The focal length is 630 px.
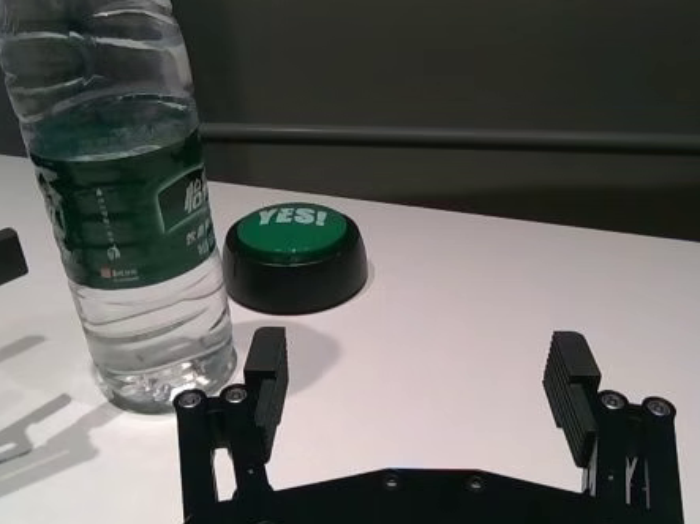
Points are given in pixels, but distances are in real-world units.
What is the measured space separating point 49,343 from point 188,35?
686 millimetres

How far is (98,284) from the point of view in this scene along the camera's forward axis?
0.796 feet

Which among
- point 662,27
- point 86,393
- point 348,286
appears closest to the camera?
point 86,393

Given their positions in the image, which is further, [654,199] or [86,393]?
[654,199]

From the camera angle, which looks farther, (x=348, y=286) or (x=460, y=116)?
(x=460, y=116)

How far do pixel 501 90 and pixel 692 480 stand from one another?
68.5 cm

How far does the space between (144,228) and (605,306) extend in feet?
0.828

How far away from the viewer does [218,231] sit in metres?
0.441

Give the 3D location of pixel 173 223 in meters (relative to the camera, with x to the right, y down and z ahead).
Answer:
(-0.067, -0.015, 0.239)

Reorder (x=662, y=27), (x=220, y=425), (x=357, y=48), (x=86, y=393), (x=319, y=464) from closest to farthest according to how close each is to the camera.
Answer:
(x=220, y=425) → (x=319, y=464) → (x=86, y=393) → (x=662, y=27) → (x=357, y=48)

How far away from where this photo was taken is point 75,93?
0.208 m

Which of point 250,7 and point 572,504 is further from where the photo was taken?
point 250,7

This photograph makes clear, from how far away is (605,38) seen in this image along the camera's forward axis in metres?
0.778

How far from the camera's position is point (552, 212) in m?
0.936

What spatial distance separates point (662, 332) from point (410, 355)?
0.454 ft

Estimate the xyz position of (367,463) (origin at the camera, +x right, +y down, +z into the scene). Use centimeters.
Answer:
(0.7, 8.3, 25.6)

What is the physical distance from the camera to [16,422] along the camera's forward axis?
11.20 inches

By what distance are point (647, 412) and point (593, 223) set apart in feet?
2.793

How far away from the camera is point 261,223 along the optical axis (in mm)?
365

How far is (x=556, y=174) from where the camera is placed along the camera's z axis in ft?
2.968

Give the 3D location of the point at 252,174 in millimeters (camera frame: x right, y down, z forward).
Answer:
(-157, -141, 1011)

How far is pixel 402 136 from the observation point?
2.579 feet

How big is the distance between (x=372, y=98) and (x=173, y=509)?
0.736 m
